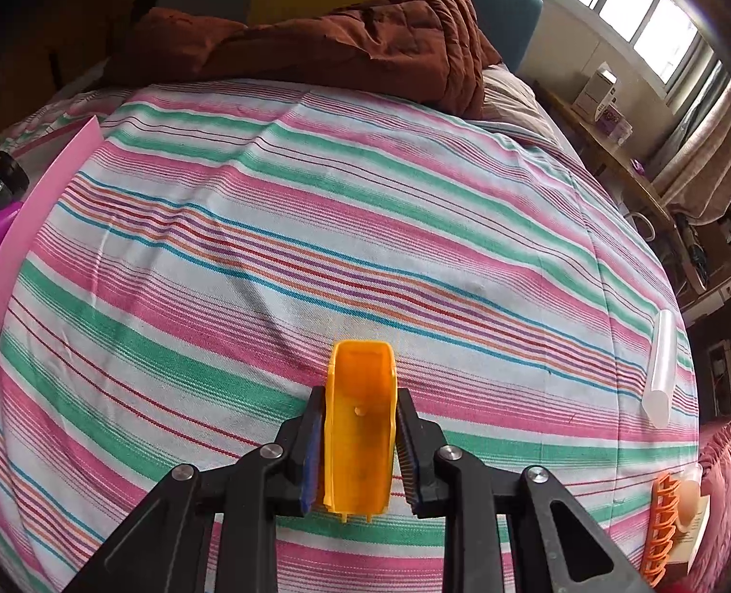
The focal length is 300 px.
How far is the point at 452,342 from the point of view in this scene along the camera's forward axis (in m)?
0.144

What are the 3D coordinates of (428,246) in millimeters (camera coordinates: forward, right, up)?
(170, 37, 30)

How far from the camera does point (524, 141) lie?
30.9 centimetres

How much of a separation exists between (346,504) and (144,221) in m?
0.177

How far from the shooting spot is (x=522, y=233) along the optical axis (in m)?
0.204

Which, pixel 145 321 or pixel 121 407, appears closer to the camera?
pixel 121 407

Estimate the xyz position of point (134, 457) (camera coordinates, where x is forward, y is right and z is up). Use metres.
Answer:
(0.079, -0.095, -0.064)

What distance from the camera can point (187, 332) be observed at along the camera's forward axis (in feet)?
0.369

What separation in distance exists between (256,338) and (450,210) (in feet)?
0.492

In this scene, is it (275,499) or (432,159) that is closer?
(275,499)

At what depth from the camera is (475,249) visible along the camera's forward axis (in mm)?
180

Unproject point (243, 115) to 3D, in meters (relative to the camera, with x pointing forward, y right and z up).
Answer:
(0.196, -0.099, 0.153)

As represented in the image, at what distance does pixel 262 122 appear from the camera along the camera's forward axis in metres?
0.195

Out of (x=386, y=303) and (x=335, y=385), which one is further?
(x=386, y=303)

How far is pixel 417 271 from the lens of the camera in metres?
0.158

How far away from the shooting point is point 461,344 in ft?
0.475

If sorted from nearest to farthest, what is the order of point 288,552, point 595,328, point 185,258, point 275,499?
point 275,499 → point 288,552 → point 185,258 → point 595,328

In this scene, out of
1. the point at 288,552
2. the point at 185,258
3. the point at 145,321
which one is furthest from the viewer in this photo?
the point at 185,258

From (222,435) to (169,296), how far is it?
6.9cm

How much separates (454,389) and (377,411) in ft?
0.161

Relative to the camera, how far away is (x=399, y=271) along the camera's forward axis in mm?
155

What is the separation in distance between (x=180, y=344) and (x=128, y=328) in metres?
0.030

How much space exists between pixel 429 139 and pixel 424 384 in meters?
0.202
